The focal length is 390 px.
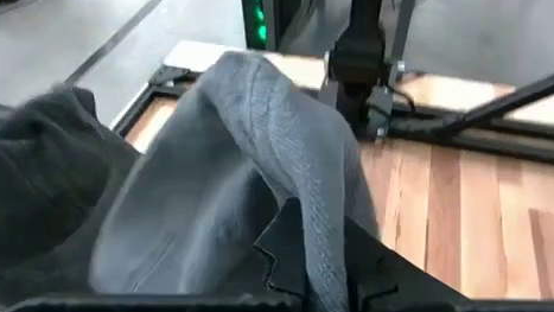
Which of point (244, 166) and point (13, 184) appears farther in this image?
point (13, 184)

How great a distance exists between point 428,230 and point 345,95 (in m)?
0.243

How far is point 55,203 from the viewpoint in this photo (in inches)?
11.16

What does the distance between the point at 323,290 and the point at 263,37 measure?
235.6 centimetres

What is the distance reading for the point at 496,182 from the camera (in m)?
0.574

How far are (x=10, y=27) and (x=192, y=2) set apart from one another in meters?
1.304

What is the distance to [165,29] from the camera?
2603 millimetres

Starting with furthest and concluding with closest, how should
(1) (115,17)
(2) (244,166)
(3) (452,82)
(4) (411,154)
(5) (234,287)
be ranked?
(1) (115,17) → (3) (452,82) → (4) (411,154) → (2) (244,166) → (5) (234,287)

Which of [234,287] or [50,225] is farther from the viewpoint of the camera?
[50,225]

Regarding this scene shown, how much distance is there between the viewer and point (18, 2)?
294.2cm

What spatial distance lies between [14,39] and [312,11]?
2.033 metres

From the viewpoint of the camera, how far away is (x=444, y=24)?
2490 mm

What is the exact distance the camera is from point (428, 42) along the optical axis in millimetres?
2355

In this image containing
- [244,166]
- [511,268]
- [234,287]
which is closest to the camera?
[234,287]

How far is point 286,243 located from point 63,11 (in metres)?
3.351

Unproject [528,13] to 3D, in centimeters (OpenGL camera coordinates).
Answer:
(166.7, 94.4, -253.9)

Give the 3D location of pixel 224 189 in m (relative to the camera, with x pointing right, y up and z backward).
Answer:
(-0.019, -0.012, -0.139)

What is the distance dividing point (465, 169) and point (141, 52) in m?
2.266

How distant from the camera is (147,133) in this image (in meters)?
0.664

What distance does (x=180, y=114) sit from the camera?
0.454 ft

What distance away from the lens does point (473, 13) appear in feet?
8.428

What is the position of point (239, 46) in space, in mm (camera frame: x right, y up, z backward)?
(-239, 688, -2424)

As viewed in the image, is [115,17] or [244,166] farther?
[115,17]
